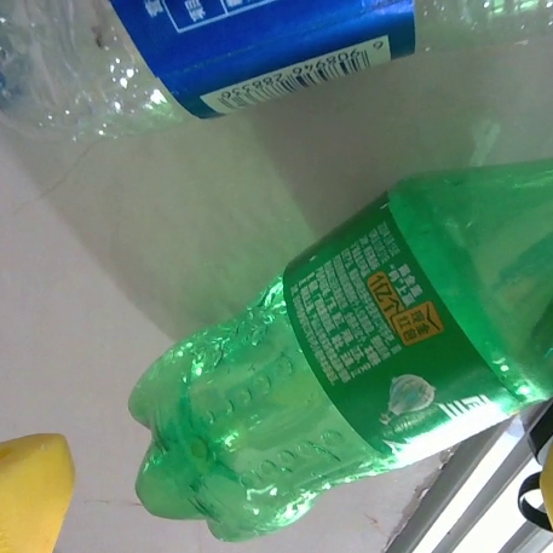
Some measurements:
What horizontal direction, left or right, takes the blue-capped bottle at 139,42 to the label at 225,55 in this picture?
A) left B) right
=> B) right
As seen in the frame, on which horizontal side of the fingertips is the green bottle at 443,314?
A) left B) right
=> B) right
Up or down: where is the label at 225,55 in the image relative to the green bottle at 443,314?
A) up B) down
=> A) up
Which vertical direction in the frame gets the green bottle at 443,314 over to the blue-capped bottle at 139,42?
A) down B) up
=> B) up
